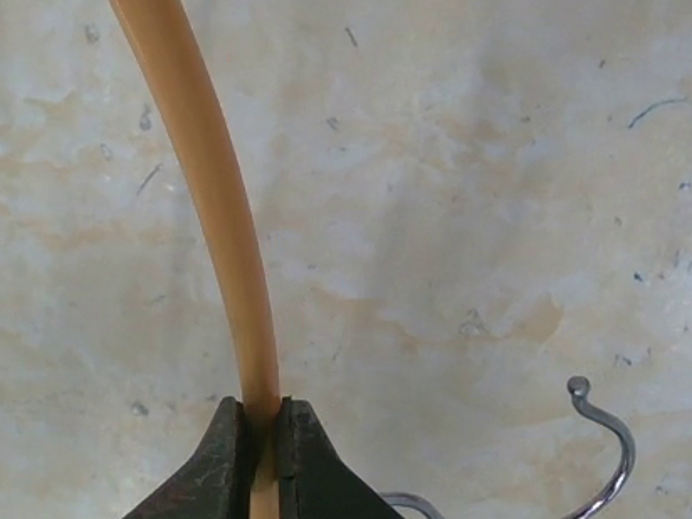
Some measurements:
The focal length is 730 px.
Out of the small metal hook at (625,462) and the spot at pixel (239,425), which is closer in? Tell me briefly. The spot at pixel (239,425) is closer.
depth of the spot at pixel (145,39)
Tell me briefly. That's 9.4 centimetres.
What's the camera's distance to the spot at pixel (262,99)? Tell me briefly. About 27.8 centimetres from the camera.
What's the depth of the spot at pixel (5,326) in this frame? Tell me briefly. It's roughly 35.6 centimetres from the lens.
What depth would a depth sensor at the camera report for the spot at pixel (351,47)? Tell me briefly. It's roughly 26.3 centimetres from the lens.
Answer this for the image: the spot at pixel (331,316) closer to the camera than the spot at pixel (188,91)? Answer yes or no. no
If I drew a straight line from the spot at pixel (188,91) to the small metal hook at (625,462), how long would it be? Tell me briefly. Best guess: 25.8 centimetres.
